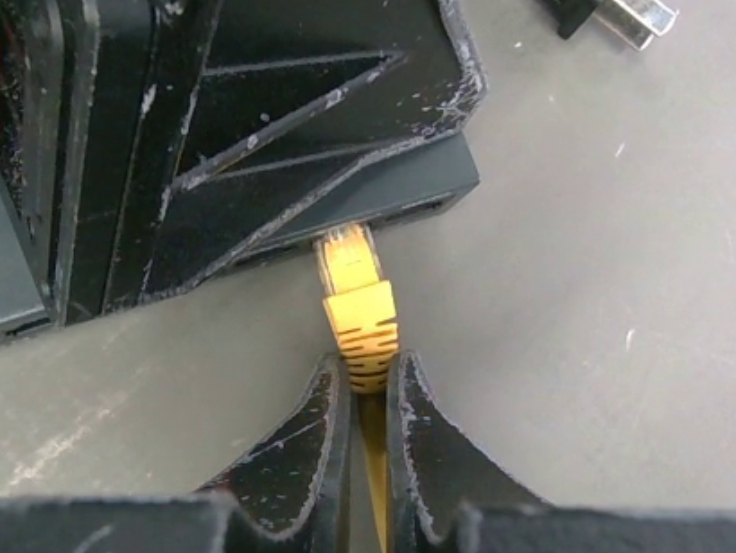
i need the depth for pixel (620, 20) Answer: 16.3 centimeters
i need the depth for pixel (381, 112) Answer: 11.3 centimeters
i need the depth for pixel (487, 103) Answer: 17.1 centimeters
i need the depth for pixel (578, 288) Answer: 16.6 centimeters
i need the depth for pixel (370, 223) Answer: 14.9 centimeters
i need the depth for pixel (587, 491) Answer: 15.8 centimeters
